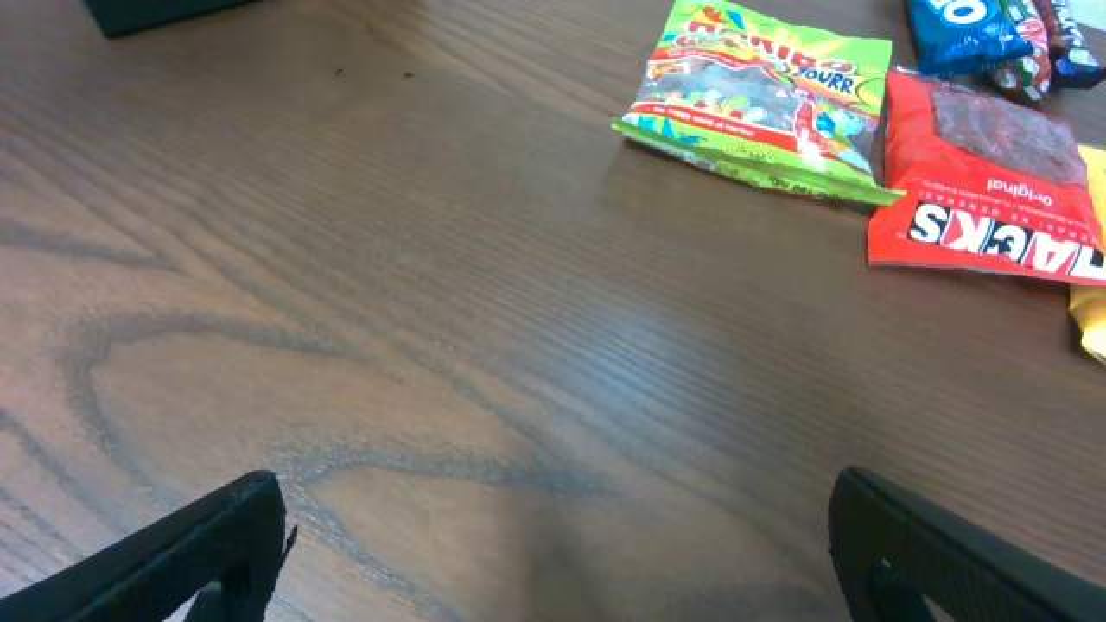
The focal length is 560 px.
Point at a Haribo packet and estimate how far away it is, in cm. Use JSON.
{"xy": [757, 104], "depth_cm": 29.3}
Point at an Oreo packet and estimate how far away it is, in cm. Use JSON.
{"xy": [970, 40], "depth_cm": 34.9}
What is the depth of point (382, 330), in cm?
22.3
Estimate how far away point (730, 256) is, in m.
0.266
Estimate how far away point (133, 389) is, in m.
0.199
